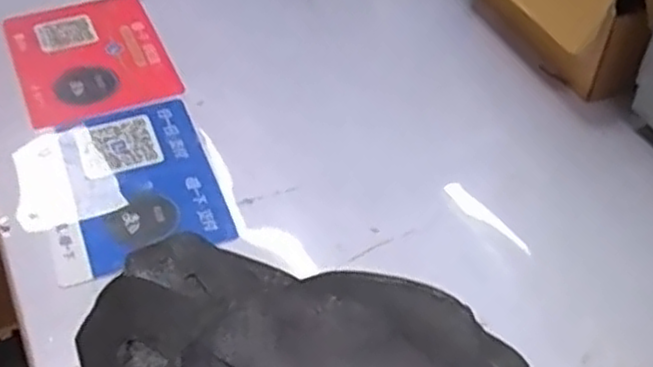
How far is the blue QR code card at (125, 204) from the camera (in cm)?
52.8
